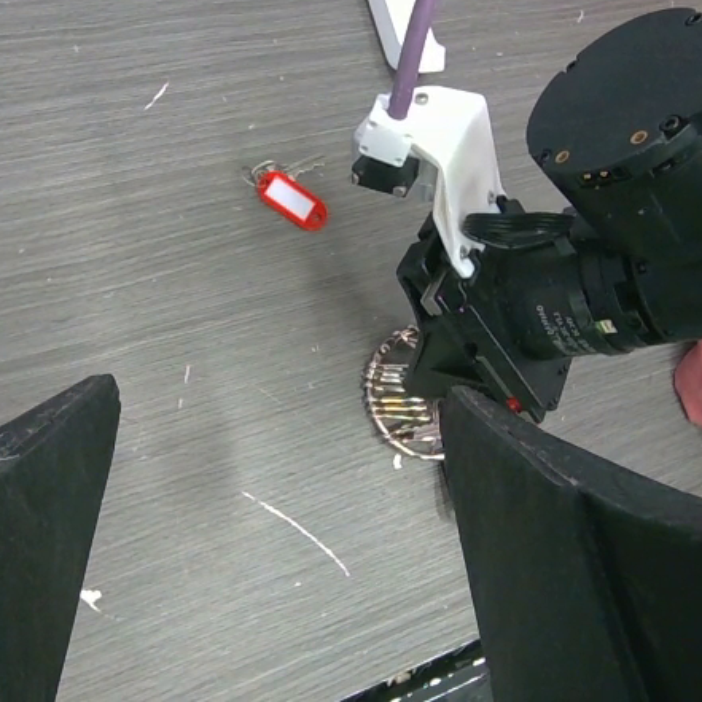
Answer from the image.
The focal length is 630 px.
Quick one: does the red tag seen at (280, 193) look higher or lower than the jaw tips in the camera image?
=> higher
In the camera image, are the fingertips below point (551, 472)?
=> no
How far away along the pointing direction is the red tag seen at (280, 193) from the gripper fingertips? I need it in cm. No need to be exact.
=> 23 centimetres
